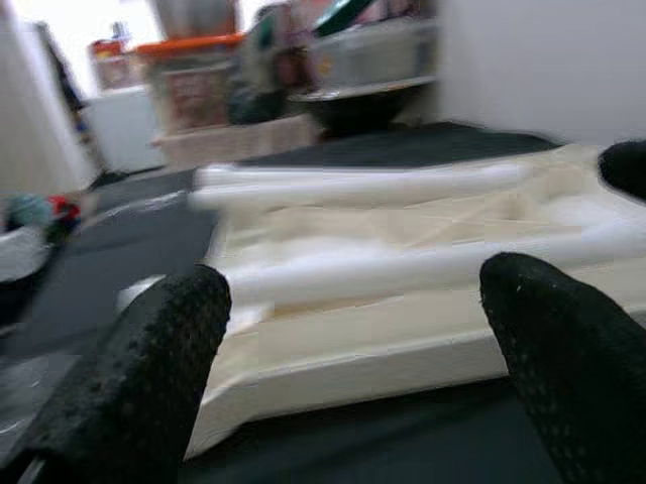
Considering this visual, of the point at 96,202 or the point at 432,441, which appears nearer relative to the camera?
the point at 432,441

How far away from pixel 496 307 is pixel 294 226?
13.97 inches

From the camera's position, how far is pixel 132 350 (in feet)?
0.204

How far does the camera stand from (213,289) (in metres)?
0.091

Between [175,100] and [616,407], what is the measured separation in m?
1.261

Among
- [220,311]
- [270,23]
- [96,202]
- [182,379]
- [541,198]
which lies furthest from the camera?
[270,23]

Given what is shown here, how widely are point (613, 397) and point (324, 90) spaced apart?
3.697ft

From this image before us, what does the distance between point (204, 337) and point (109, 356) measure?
2.4cm

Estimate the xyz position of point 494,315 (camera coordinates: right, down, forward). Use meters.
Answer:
(0.039, 0.017, 0.093)

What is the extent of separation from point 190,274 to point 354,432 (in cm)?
18.7

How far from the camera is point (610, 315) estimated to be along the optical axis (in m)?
0.068

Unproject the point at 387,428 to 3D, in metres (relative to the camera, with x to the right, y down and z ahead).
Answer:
(0.037, 0.109, 0.235)

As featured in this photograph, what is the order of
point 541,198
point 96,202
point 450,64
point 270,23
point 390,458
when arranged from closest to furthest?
point 390,458
point 541,198
point 96,202
point 450,64
point 270,23

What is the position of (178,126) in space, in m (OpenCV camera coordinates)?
(-0.424, -0.332, 1.181)

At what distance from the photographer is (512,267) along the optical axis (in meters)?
0.090

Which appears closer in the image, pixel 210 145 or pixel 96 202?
pixel 96 202

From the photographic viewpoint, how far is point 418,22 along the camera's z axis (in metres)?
0.917

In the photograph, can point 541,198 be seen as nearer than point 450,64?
Yes

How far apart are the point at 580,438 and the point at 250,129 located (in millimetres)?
1230

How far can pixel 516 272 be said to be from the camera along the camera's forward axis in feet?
0.287

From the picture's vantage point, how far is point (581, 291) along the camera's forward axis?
7.5cm

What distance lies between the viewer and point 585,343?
66 mm

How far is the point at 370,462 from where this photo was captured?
22.0cm
